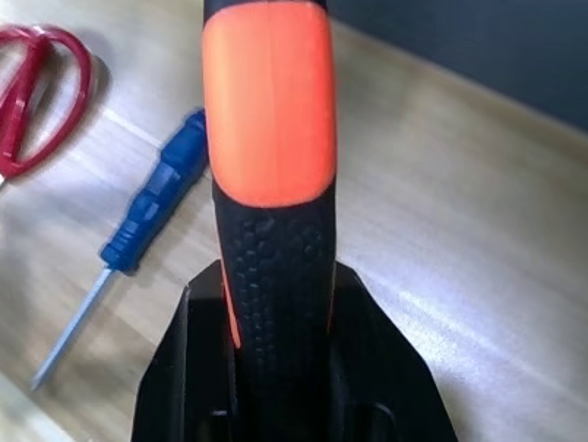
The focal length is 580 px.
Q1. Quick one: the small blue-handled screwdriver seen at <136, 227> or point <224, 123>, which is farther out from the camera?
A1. the small blue-handled screwdriver seen at <136, 227>

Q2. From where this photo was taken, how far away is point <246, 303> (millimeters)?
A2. 87 mm

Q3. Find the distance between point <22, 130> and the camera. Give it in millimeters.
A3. 321 mm

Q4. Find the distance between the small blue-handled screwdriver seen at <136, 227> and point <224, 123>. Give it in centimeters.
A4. 21.4 cm

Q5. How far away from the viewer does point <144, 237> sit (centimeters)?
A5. 28.0 cm

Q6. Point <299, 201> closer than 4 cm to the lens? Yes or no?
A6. no

